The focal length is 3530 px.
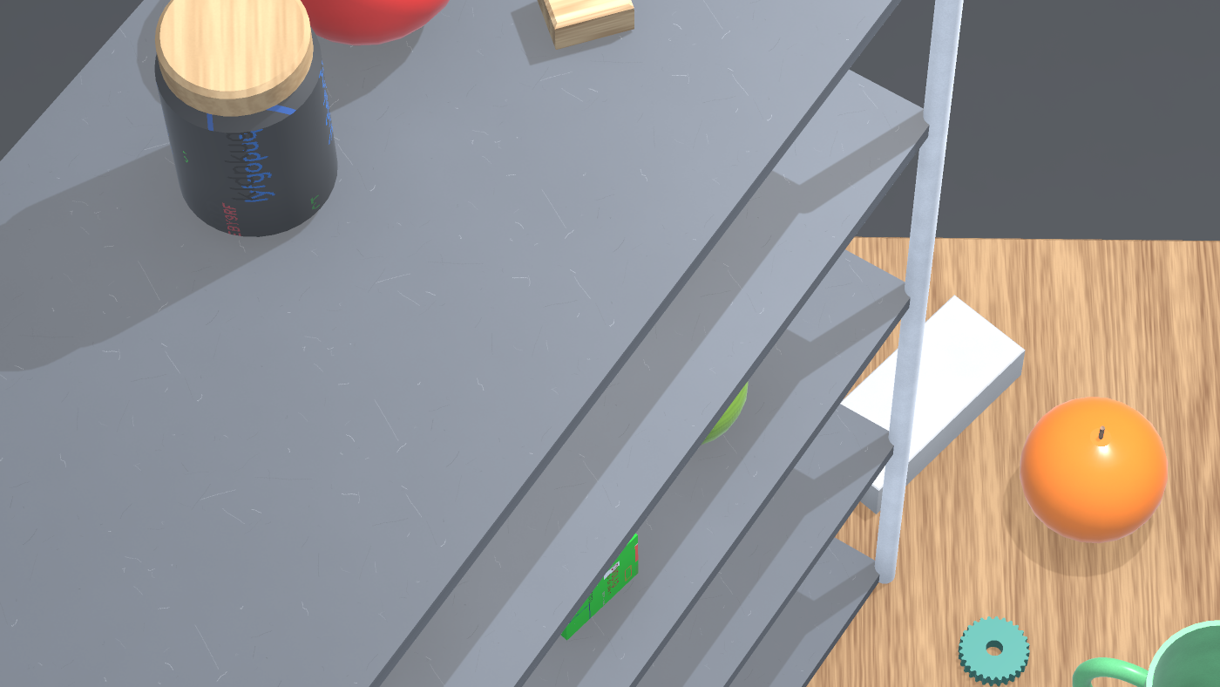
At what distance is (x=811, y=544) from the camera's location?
1753mm

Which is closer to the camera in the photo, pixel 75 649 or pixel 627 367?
pixel 75 649

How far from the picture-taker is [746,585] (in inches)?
68.58

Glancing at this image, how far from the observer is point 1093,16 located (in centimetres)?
303.4

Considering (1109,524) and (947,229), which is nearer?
(1109,524)

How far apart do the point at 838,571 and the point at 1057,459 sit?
133 mm

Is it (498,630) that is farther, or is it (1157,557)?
(1157,557)

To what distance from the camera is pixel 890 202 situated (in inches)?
115.81

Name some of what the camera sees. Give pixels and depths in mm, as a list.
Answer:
- gear (988, 663): 1879 mm

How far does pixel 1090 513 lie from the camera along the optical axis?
187.2cm

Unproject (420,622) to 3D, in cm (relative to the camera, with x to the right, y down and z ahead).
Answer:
(-6.7, 9.9, 125.5)

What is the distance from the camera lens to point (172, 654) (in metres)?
1.248

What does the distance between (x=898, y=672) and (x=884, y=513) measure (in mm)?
97

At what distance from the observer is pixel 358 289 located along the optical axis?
1323 mm

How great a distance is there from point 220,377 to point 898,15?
1802 millimetres

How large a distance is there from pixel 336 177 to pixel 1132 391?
743 mm

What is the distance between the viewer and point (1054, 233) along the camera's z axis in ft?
9.593

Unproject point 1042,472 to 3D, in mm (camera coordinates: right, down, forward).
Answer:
(230, 68, 1880)
